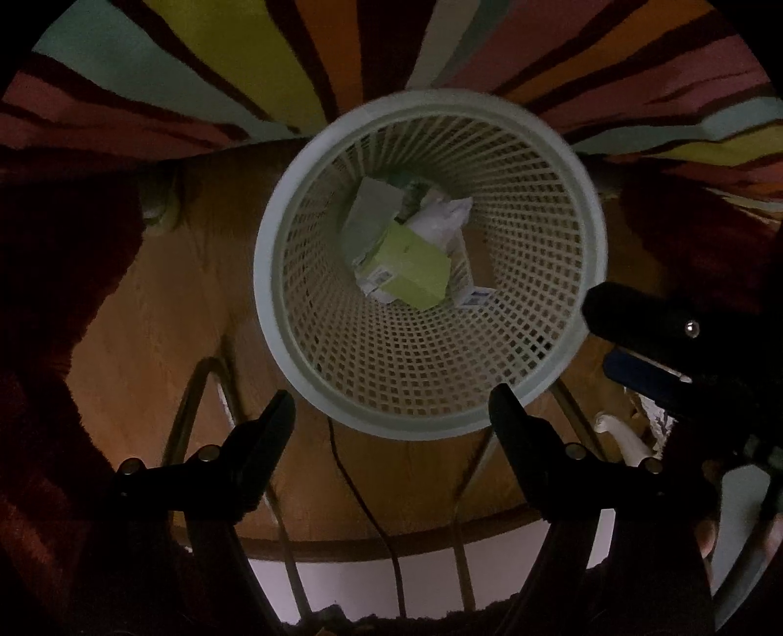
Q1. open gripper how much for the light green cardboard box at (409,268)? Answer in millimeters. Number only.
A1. 84

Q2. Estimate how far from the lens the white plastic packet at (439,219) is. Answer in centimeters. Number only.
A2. 32.1

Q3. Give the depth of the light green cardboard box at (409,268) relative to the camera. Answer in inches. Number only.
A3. 11.4

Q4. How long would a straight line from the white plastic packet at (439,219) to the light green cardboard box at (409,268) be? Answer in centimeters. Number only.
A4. 7.7

